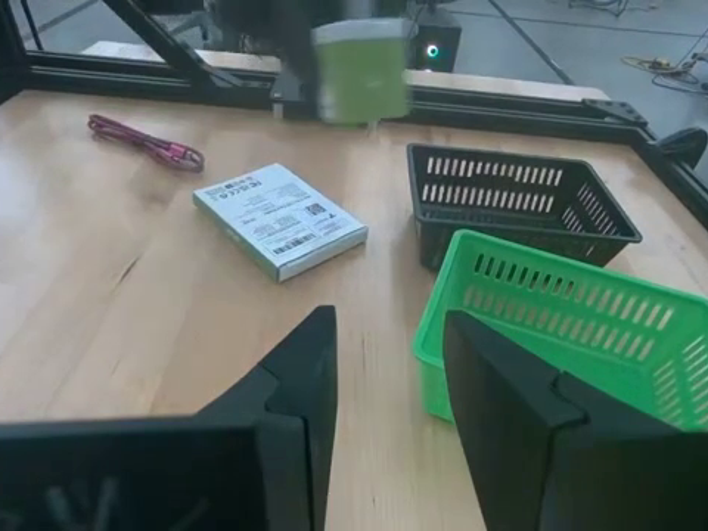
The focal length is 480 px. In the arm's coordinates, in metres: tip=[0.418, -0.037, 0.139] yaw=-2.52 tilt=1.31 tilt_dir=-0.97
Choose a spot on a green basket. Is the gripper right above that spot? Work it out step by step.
Green basket: pixel (627, 332)
Going straight down, the gripper lands: below the picture
Offset right in the picture ≈ 0.167 m
Offset up in the picture ≈ 0.136 m
Picture right, in the arm's axes = (cos(yaw), sin(yaw)) = (cos(-2.52), sin(-2.52)) = (-0.813, -0.582)
Picture up, in the arm's axes = (-sin(yaw), cos(yaw)) = (0.582, -0.813)
Move = offset right * picture right + offset up * picture up = 0.167 * (-0.813, -0.582) + 0.136 * (0.582, -0.813) = (-0.057, -0.208) m
Goal = tip + move = (0.418, -0.037) + (-0.057, -0.208) = (0.361, -0.245) m
Distance to move = sqrt((-0.057)^2 + (-0.208)^2) = 0.216 m
Lined up (within 0.02 m)? 0.216 >= 0.02, so no
